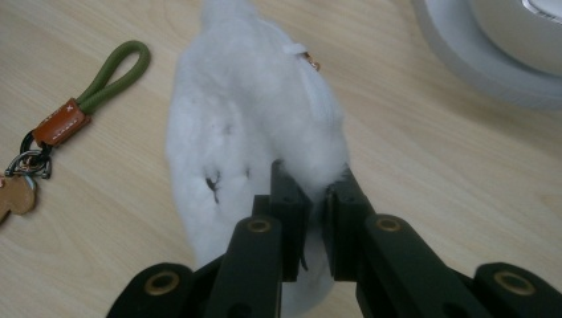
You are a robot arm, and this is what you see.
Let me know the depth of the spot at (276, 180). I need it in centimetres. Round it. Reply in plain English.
Looking through the camera, the spot at (276, 180) is about 9 cm away.
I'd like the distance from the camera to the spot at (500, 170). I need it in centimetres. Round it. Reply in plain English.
The spot at (500, 170) has a depth from the camera of 18 cm.
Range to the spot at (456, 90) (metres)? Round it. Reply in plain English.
Relative to the camera, the spot at (456, 90) sits at a depth of 0.19 m.
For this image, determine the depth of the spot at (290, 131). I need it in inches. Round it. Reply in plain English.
Measured from the camera, the spot at (290, 131) is 4 in away.
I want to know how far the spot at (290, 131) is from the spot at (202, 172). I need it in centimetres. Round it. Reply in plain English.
The real-world distance between the spot at (290, 131) and the spot at (202, 172) is approximately 6 cm.
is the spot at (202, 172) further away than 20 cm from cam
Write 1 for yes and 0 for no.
0
